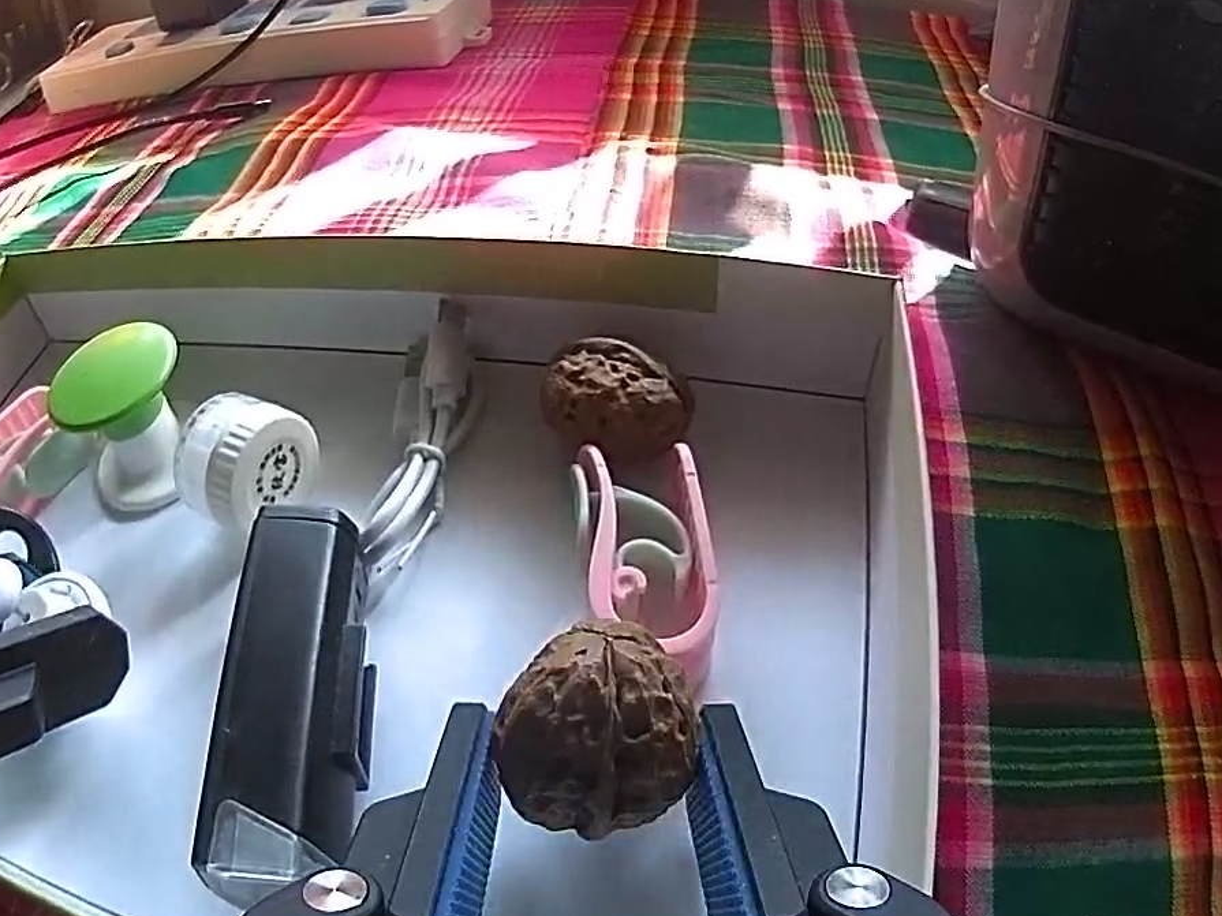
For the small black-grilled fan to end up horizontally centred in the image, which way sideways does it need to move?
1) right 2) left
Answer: 2
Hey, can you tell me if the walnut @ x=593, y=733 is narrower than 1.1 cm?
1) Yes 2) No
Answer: 2
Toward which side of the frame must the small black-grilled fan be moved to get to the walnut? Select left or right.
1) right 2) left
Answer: 2
